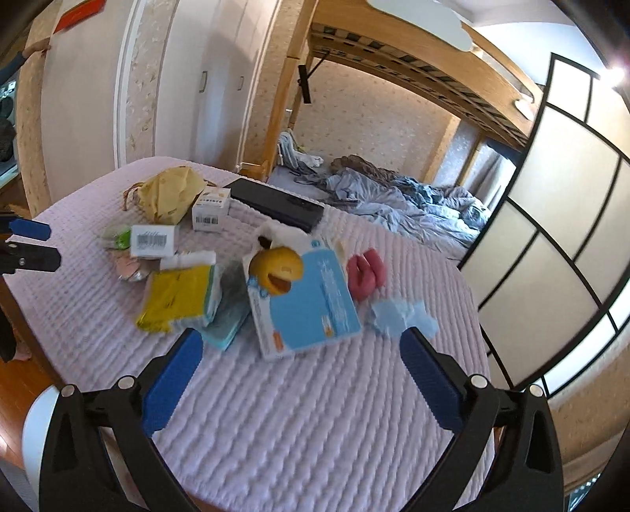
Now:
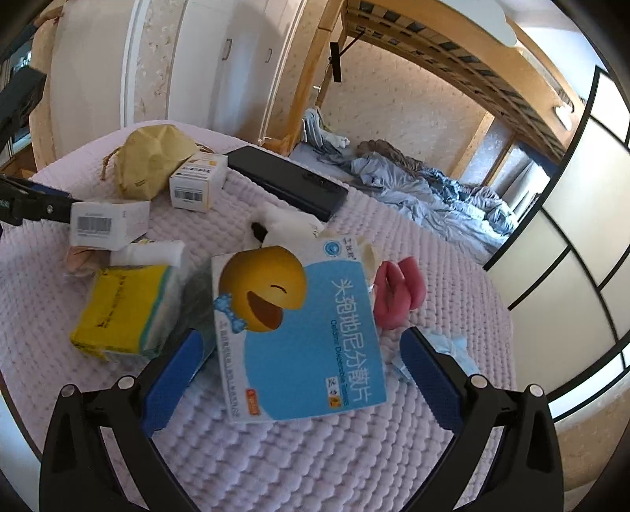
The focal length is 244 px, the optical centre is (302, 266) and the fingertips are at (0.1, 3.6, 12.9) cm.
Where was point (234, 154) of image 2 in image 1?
[232, 186]
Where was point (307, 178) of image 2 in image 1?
[291, 201]
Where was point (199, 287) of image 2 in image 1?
[230, 278]
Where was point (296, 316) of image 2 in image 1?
[299, 284]
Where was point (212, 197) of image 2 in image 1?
[223, 221]
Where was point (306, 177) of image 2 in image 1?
[289, 200]
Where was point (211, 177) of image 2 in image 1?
[223, 206]
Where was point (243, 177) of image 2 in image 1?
[243, 204]
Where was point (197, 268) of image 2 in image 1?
[225, 268]
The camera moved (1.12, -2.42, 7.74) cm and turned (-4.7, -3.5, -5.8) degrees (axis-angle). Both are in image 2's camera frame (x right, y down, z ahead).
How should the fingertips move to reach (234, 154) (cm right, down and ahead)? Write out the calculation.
Same point in image 1: (232, 186)
Lens distortion: too large to triangulate
Depth by eye ≈ 27.0 cm
Right of the camera ≈ -8.3 cm
Down from the camera ≈ -13.7 cm
From the fingertips = (right, down, depth) - fingertips = (-8.3, -13.7, 27.0) - (0.1, 3.6, 12.9) = (-8.4, -17.3, 14.1) cm
Is that point where the fingertips would close? no
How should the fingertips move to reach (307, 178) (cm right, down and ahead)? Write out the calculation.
Same point in image 1: (291, 201)
Lens distortion: small
Without the rotation = (291, 201) rotated by (4.7, 3.5, 5.8) degrees = (314, 179)
Parallax in x = 314 - 307 = 7 px, too small to triangulate
Depth by eye ≈ 27.1 cm
Right of the camera ≈ 0.6 cm
Down from the camera ≈ -10.2 cm
From the fingertips = (right, down, depth) - fingertips = (0.6, -10.2, 27.1) - (0.1, 3.6, 12.9) = (0.5, -13.8, 14.2) cm
Is that point where the fingertips would close? no
